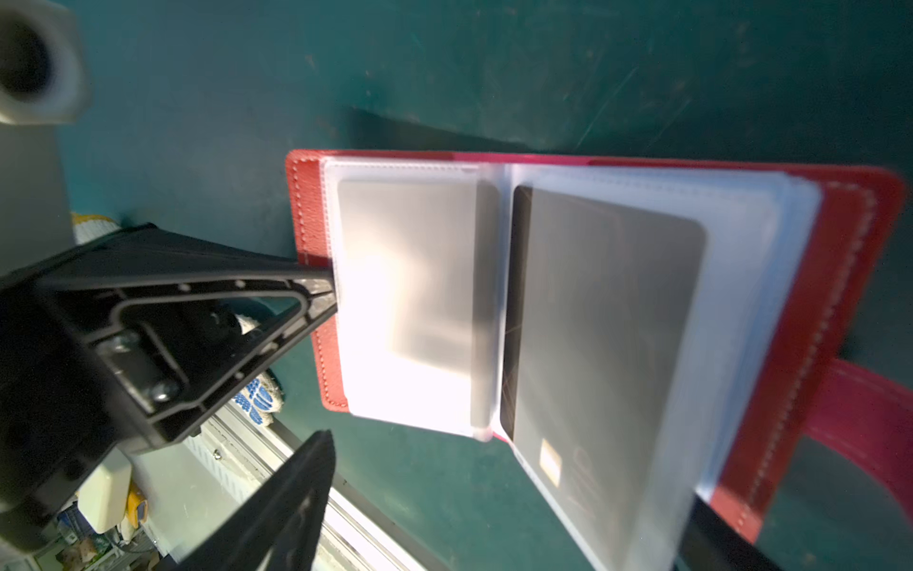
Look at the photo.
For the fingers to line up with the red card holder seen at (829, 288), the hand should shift 7.3 cm to the right.
